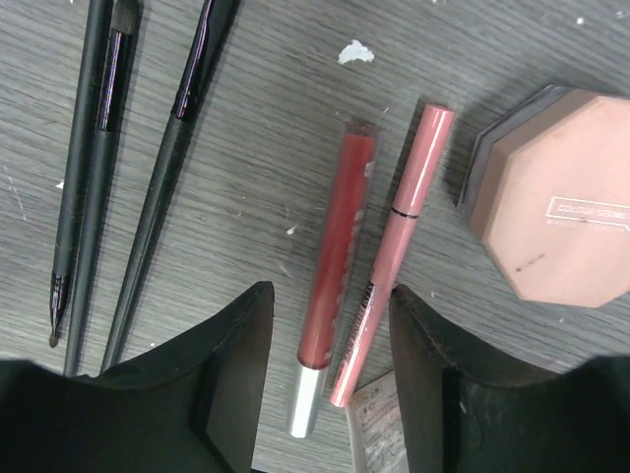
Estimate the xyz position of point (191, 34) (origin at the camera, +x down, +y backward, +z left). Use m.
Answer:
(-0.060, -0.129, 0.037)

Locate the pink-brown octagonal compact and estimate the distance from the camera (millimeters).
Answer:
(595, 192), 115 millimeters

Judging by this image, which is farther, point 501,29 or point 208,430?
point 501,29

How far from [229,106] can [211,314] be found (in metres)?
0.081

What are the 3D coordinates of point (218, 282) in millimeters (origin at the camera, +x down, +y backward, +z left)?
(18, -165, 37)

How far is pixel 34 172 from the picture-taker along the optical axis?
0.149 m

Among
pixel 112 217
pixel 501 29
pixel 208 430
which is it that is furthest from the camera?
pixel 112 217

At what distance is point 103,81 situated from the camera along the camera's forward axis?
0.132 metres

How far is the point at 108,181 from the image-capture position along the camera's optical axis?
0.483 feet

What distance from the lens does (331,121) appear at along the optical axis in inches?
5.46

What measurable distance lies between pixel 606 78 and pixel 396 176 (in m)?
0.073

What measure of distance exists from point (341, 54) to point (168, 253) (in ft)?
0.304

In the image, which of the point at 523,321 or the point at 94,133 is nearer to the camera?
the point at 94,133

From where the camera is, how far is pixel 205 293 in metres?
0.167

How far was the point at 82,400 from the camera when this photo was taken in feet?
0.146

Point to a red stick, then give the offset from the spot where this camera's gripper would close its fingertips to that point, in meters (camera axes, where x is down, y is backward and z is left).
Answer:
(334,251), offset (-0.015, 0.003, -0.002)

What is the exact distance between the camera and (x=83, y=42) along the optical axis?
0.430 ft

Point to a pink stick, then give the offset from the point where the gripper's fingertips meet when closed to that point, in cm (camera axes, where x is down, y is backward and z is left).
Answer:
(396, 236), offset (-2.0, 0.3, -2.3)

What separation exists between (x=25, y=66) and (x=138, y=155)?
4.0cm

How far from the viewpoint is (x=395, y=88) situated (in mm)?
134
